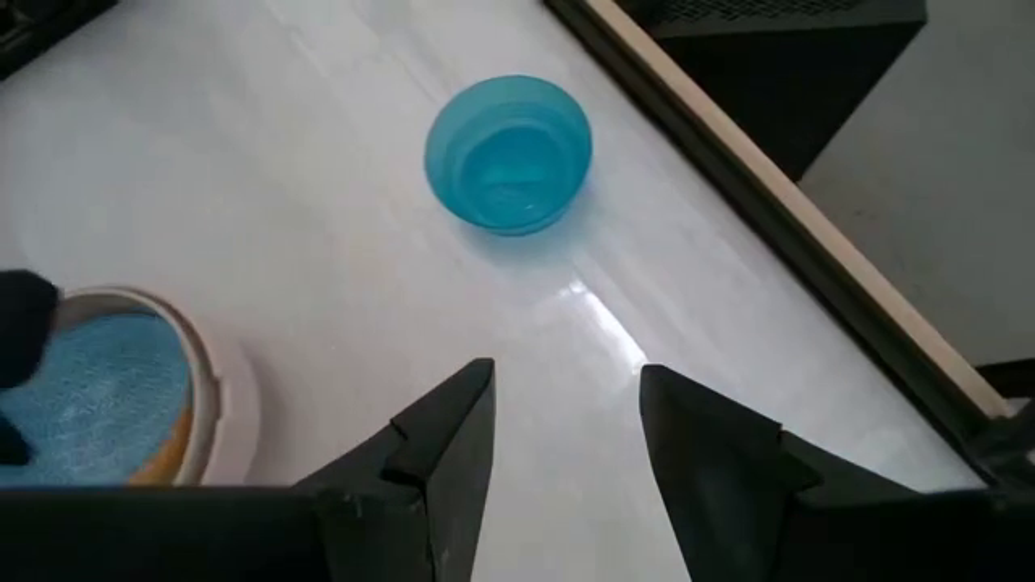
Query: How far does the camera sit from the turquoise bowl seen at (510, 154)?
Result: 0.411 metres
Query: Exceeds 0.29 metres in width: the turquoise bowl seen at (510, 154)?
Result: no
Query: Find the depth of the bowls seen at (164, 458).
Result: 0.291 metres
